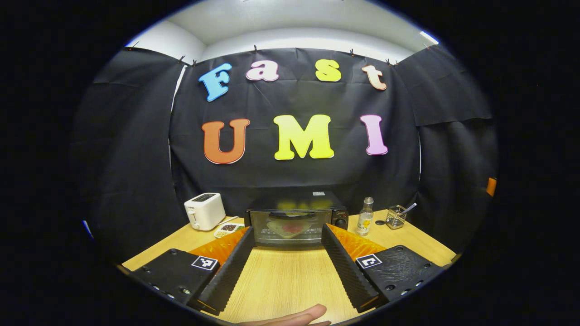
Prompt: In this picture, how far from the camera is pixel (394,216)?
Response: around 0.443 meters

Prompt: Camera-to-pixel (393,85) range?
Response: around 0.688 meters

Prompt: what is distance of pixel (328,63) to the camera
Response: around 0.745 meters

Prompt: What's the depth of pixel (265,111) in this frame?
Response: around 0.774 meters

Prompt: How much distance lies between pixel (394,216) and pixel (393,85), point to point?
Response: around 1.010 meters

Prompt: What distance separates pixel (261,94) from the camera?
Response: around 0.764 meters

